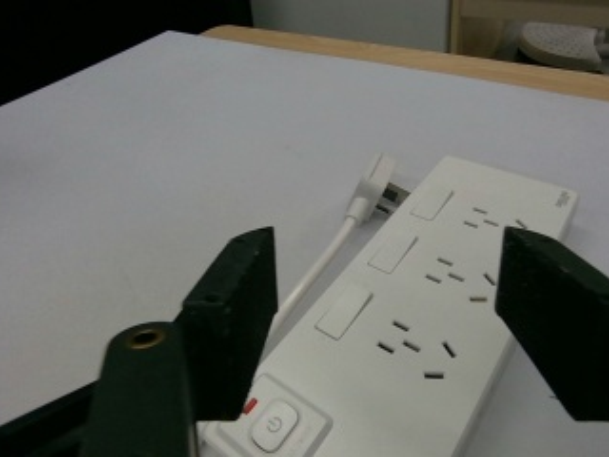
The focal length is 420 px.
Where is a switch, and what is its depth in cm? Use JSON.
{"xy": [276, 421], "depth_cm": 15.7}
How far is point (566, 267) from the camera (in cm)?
7.9
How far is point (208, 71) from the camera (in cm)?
49.1
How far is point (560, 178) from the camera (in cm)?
28.1
